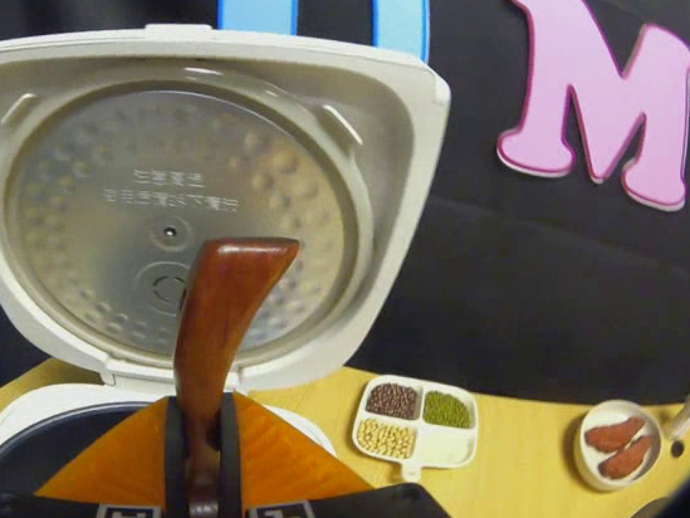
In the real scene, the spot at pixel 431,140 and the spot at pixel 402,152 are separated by 15 mm, point to point.
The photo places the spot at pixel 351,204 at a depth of 185 mm.
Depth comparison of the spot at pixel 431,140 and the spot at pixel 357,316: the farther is the spot at pixel 357,316.
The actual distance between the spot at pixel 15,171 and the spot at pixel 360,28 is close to 477 mm.
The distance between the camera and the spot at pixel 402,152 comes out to 171 mm.
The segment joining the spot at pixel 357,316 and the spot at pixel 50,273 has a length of 176 mm.
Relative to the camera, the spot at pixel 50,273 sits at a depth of 177 mm.
